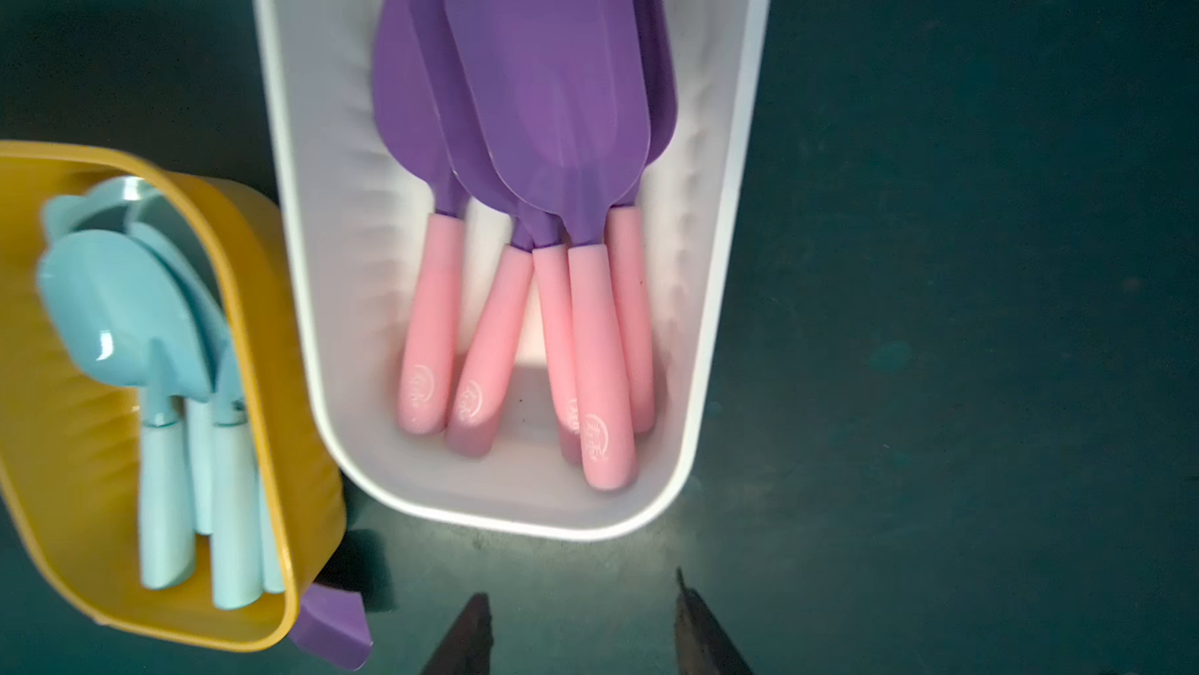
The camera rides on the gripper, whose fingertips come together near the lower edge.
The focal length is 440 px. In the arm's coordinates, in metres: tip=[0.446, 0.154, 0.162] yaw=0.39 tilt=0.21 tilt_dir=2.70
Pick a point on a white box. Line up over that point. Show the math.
White box: pixel (357, 207)
Going straight down, the gripper lands at: (613, 416)
Error right in the picture ≈ -0.113 m
Error up in the picture ≈ 0.082 m
Picture right, in the arm's axes = (cos(yaw), sin(yaw)) = (cos(0.39), sin(0.39)) = (0.925, 0.380)
Picture up, in the arm's axes = (-sin(yaw), cos(yaw)) = (-0.380, 0.925)
Move = error right * picture right + error up * picture up = -0.113 * (0.925, 0.380) + 0.082 * (-0.380, 0.925) = (-0.136, 0.033) m
Goal = tip + move = (0.446, 0.154) + (-0.136, 0.033) = (0.310, 0.187) m
Distance to move = sqrt((-0.136)^2 + 0.033^2) = 0.140 m
Lined up before moving (within 0.02 m)? 0.140 >= 0.02, so no
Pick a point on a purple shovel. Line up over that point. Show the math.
Purple shovel: pixel (550, 56)
Going straight down, the gripper lands at: (613, 416)
Error right in the picture ≈ -0.028 m
Error up in the picture ≈ 0.130 m
Picture right, in the arm's axes = (cos(yaw), sin(yaw)) = (cos(0.39), sin(0.39)) = (0.925, 0.380)
Picture up, in the arm's axes = (-sin(yaw), cos(yaw)) = (-0.380, 0.925)
Move = error right * picture right + error up * picture up = -0.028 * (0.925, 0.380) + 0.130 * (-0.380, 0.925) = (-0.075, 0.110) m
Goal = tip + move = (0.446, 0.154) + (-0.075, 0.110) = (0.371, 0.264) m
Distance to move = sqrt((-0.075)^2 + 0.110^2) = 0.133 m
Lined up before moving (within 0.02 m)? 0.133 >= 0.02, so no
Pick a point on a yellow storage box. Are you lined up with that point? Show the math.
Yellow storage box: pixel (57, 425)
Going straight down, the gripper lands at: (613, 416)
Error right in the picture ≈ -0.311 m
Error up in the picture ≈ -0.027 m
Picture right, in the arm's axes = (cos(yaw), sin(yaw)) = (cos(0.39), sin(0.39)) = (0.925, 0.380)
Picture up, in the arm's axes = (-sin(yaw), cos(yaw)) = (-0.380, 0.925)
Move = error right * picture right + error up * picture up = -0.311 * (0.925, 0.380) + (-0.027) * (-0.380, 0.925) = (-0.277, -0.143) m
Goal = tip + move = (0.446, 0.154) + (-0.277, -0.143) = (0.169, 0.011) m
Distance to move = sqrt((-0.277)^2 + (-0.143)^2) = 0.312 m
Lined up (within 0.02 m)? 0.312 >= 0.02, so no
